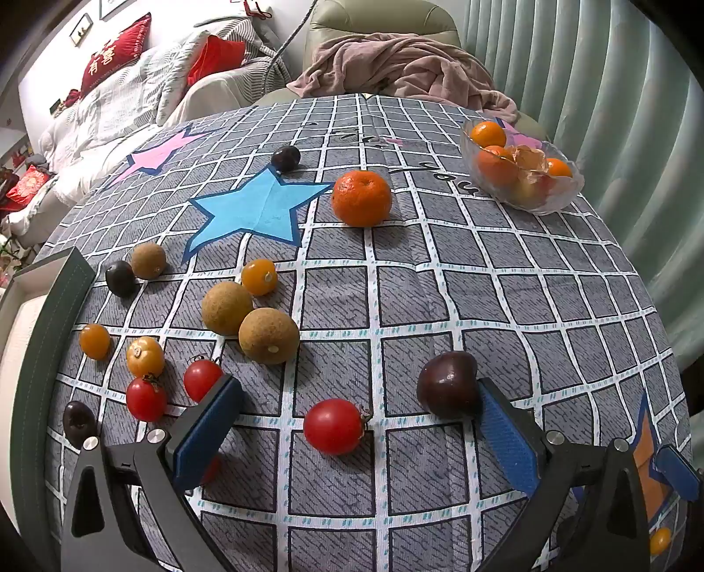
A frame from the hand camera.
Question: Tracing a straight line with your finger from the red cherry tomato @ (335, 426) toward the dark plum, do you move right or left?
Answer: right

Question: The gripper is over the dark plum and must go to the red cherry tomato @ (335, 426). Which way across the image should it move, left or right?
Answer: left

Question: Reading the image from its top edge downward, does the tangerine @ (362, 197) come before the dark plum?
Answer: yes

